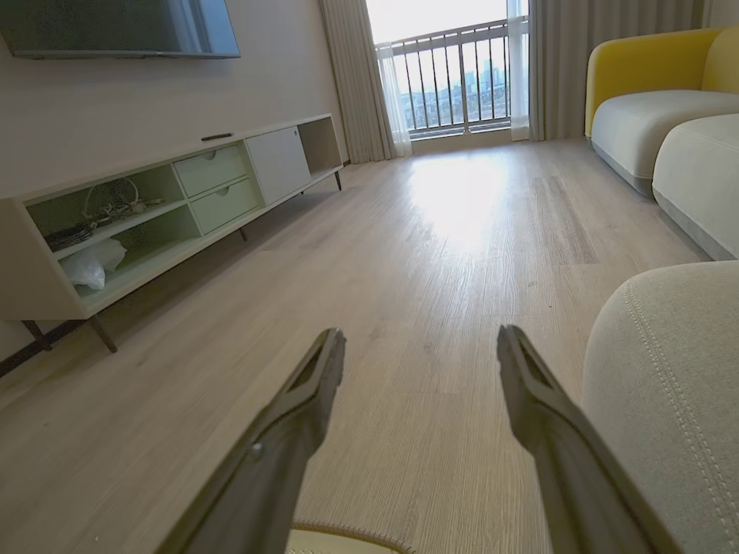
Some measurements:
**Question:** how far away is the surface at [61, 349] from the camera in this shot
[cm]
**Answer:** ~138.6 centimetres

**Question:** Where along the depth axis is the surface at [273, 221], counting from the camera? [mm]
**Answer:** ~2306 millimetres

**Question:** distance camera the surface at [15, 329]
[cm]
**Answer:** ~134.0 centimetres

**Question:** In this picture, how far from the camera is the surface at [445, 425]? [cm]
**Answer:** ~71.7 centimetres

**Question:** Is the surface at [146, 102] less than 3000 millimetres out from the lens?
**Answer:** yes

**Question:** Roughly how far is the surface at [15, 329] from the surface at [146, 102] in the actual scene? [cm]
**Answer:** ~102.0 centimetres

